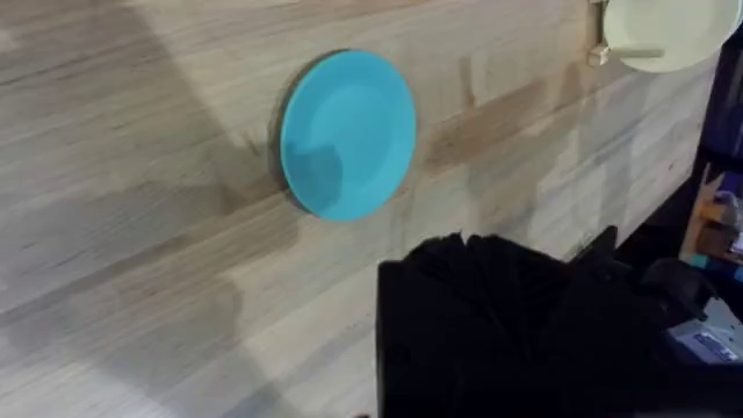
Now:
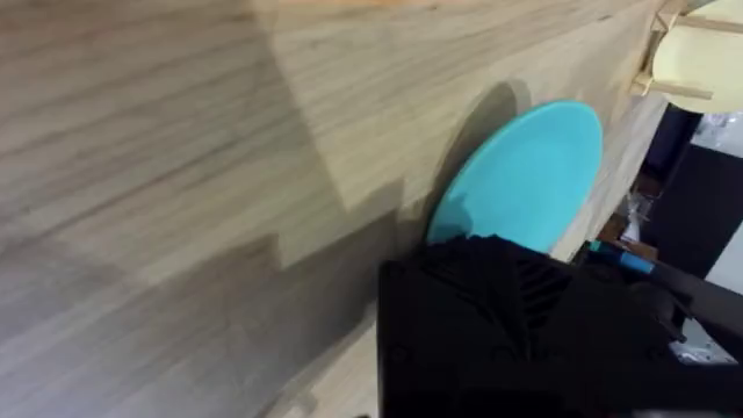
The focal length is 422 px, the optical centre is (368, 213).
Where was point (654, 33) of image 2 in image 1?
[595, 5]
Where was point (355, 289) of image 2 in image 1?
[222, 179]
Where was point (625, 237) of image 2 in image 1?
[738, 250]
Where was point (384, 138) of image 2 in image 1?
[212, 70]
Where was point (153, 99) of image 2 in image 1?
[29, 31]
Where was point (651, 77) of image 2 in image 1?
[607, 46]
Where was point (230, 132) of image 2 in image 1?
[80, 53]
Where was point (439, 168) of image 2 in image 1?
[281, 99]
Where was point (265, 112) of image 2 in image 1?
[102, 44]
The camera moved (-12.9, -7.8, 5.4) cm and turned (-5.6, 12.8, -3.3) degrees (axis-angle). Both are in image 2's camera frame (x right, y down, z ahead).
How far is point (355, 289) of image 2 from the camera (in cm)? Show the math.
Same point in image 1: (222, 179)
Lens distortion: small
With the camera's turn undone = (222, 179) rotated by (5.6, -12.8, 3.3) degrees = (106, 118)
Disparity in x = 106 - 355 = -249 px
Pixels from centre = 106 - 368 = -262 px
Depth = (focal length · move right - pixels from centre · move ahead) / disparity = (422 · (-12.9) - (-262) · 5.4) / (-249) = (-5443.8 - (-1414.8)) / (-249) = -4029 / (-249) = 16.2 cm
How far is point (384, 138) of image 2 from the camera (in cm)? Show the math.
Same point in image 1: (212, 70)
Lens distortion: small
With the camera's turn undone = (212, 70) rotated by (5.6, -12.8, 3.3) degrees = (95, -12)
Disparity in x = 95 - 384 = -289 px
Pixels from centre = 95 - 368 = -273 px
Depth = (focal length · move right - pixels from centre · move ahead) / disparity = (422 · (-12.9) - (-273) · 5.4) / (-289) = (-5443.8 - (-1474.2)) / (-289) = -3969.6 / (-289) = 13.7 cm
